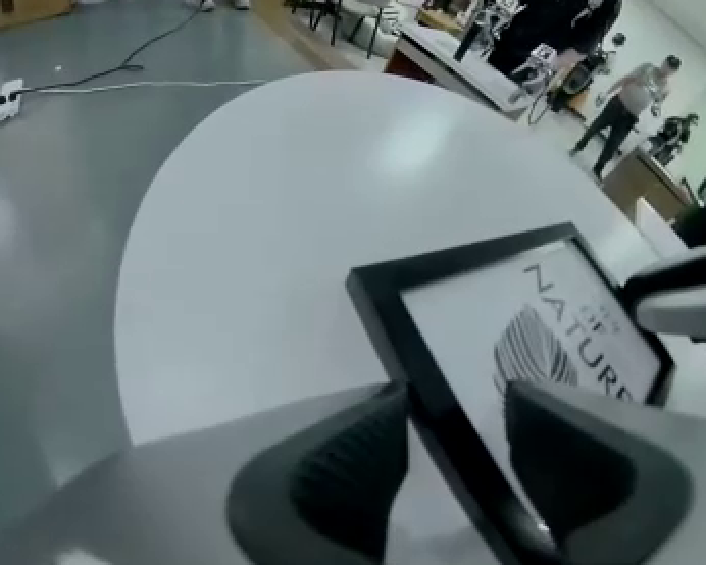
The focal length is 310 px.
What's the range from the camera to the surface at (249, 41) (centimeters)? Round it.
~146 cm
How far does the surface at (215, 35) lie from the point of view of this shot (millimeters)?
~1395 mm
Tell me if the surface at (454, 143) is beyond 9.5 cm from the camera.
yes
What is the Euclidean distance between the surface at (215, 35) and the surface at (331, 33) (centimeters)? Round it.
~136 cm
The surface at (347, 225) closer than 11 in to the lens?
yes
